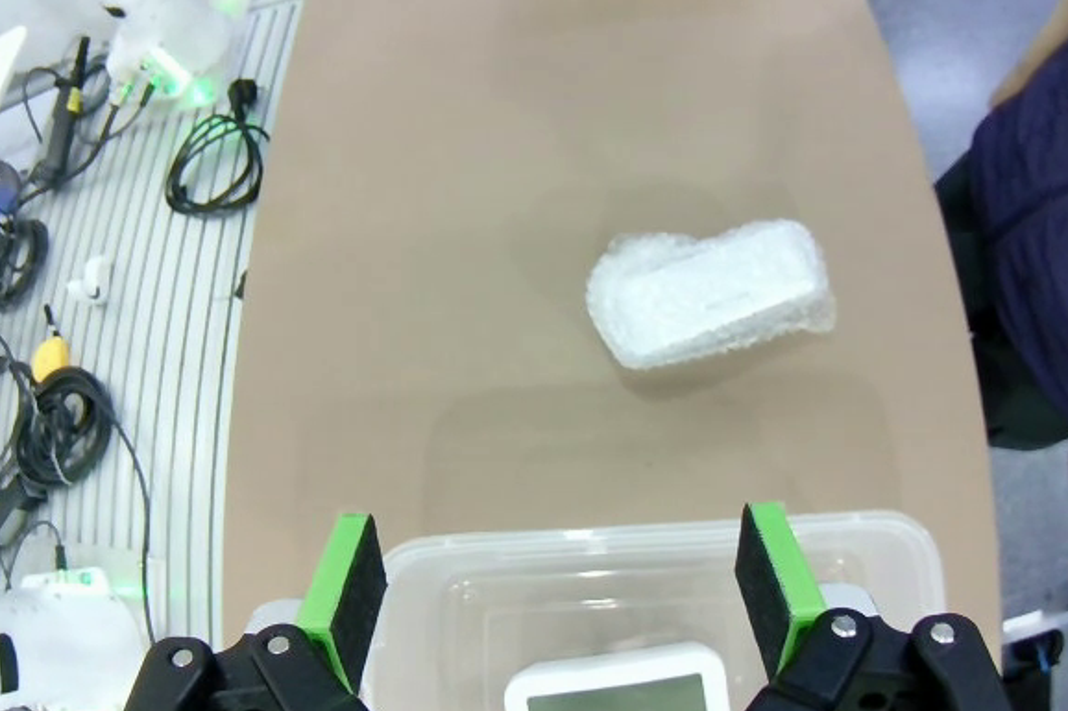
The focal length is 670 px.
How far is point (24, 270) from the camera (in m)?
0.761
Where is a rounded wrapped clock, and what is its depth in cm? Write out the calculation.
Pixel: (714, 294)
Edge pixels: (588, 312), (824, 268)
Size in the image = √((824 - 588)² + (312 - 268)²) = 240 px
Actual size ≈ 15.7 cm
Depth = focal length × actual size / size in the image = 670 × 15.7 / 240 = 43.8 cm
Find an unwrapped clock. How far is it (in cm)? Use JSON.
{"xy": [618, 698], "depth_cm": 36.9}
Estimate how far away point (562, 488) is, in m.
0.465
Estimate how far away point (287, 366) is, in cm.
52.4
